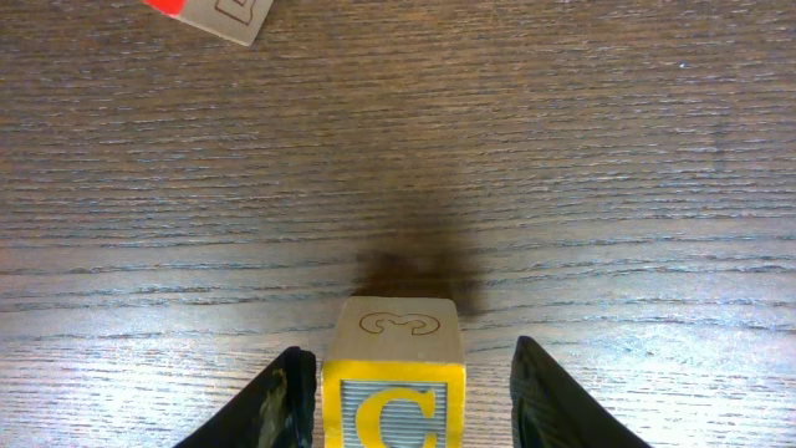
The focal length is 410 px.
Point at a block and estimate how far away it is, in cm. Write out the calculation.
Pixel: (393, 362)
Endpoints: (322, 372), (464, 372)
Size in pixels = 464 - 322 = 142 px
Actual size: about 2.7 cm
Distance = focal length * actual size / size in pixels = 410 * 2.7 / 142 = 7.8 cm
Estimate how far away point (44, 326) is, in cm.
11.9
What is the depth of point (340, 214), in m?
0.105
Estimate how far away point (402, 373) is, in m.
0.075
